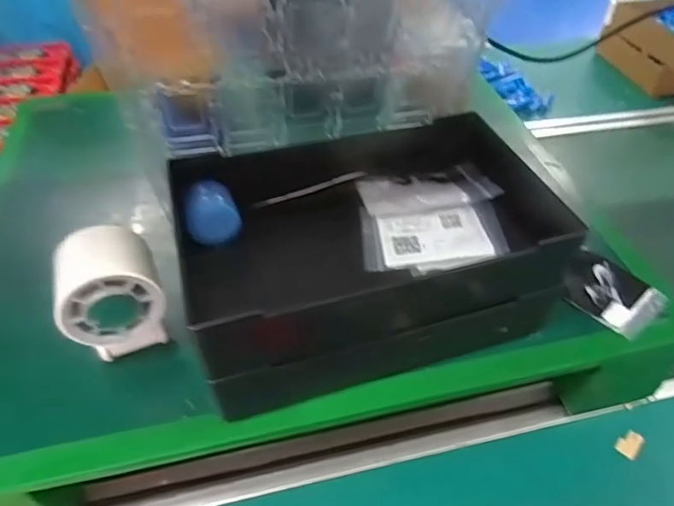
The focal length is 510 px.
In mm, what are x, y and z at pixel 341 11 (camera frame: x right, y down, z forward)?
(10, -522, 1096)

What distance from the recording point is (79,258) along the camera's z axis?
33.6 cm

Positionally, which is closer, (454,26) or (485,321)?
(485,321)

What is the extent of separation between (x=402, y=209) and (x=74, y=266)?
234mm

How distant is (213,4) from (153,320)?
93.6 centimetres

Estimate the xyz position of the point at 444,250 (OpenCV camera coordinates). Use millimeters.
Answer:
(80, -2, 372)

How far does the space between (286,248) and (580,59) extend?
89.4 centimetres

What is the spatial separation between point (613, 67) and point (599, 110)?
159mm

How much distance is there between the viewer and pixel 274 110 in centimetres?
39.0

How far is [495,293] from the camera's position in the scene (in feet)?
1.178

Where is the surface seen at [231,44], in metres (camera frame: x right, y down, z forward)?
(-0.239, -0.475, 1.167)

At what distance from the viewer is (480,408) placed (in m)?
0.493

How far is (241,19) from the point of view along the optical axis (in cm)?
112.0

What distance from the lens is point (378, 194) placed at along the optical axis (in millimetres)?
416

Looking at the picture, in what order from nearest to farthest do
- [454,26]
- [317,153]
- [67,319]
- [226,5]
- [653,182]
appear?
[67,319] → [317,153] → [653,182] → [226,5] → [454,26]

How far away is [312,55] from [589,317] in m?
0.979

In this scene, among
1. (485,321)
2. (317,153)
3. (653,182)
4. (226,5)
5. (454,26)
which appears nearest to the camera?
(485,321)

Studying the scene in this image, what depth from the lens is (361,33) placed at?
3.726 ft

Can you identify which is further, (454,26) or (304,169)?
(454,26)

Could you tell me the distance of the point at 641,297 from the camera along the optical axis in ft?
1.365

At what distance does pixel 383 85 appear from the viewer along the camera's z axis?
38.4cm

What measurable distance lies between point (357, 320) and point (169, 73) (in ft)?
3.313

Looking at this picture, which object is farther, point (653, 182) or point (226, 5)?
point (226, 5)
